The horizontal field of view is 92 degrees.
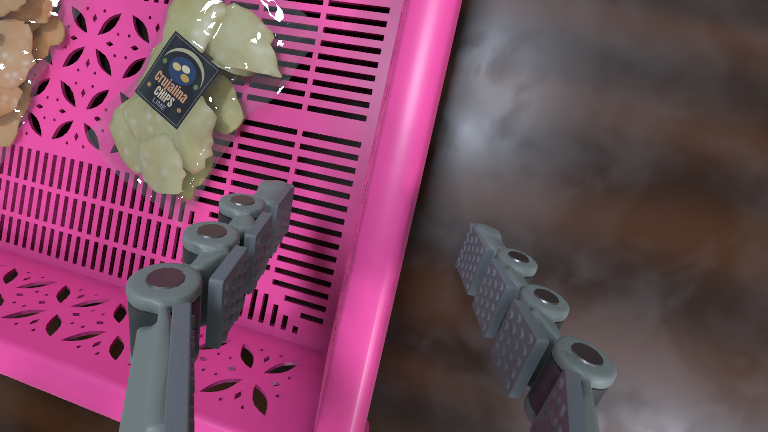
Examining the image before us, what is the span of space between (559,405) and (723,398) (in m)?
0.154

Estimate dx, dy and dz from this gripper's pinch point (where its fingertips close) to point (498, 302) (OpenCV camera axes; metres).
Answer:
(0.040, 0.018, -0.027)

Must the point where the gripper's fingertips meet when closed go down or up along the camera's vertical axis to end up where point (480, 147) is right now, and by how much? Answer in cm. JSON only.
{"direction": "up", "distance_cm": 4.6}

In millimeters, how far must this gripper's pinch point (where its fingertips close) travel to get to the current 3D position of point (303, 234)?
70

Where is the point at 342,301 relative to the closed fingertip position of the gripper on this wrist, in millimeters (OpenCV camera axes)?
(-15, 24, 2)

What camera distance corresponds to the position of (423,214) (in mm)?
197

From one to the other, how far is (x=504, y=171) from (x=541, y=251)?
44 mm

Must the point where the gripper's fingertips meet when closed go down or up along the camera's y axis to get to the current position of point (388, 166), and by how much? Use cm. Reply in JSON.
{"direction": "up", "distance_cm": 2.9}

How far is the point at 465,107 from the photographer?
19.1 centimetres

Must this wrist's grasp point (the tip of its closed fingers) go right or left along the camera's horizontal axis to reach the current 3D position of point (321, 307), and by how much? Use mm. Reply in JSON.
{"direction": "left", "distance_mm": 33}

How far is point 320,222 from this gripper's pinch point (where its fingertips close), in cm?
6.3

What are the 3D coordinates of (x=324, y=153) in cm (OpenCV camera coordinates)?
(-3.3, -3.5, 20.7)

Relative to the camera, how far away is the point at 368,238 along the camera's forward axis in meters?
0.142

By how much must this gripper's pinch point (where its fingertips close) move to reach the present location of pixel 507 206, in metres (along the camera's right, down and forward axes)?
(0.065, -0.015, 0.039)

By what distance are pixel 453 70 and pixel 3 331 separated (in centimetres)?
26.3

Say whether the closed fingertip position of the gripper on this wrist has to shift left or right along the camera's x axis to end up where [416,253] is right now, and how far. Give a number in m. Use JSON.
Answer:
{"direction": "right", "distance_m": 0.019}

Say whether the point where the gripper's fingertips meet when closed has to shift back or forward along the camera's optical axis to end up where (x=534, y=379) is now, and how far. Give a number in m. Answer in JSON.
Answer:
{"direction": "back", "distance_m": 0.041}

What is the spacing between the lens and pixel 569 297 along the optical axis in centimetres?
18.4

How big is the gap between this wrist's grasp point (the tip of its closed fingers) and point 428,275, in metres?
0.059

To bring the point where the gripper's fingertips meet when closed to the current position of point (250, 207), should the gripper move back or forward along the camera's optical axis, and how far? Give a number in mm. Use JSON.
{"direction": "back", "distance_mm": 24}
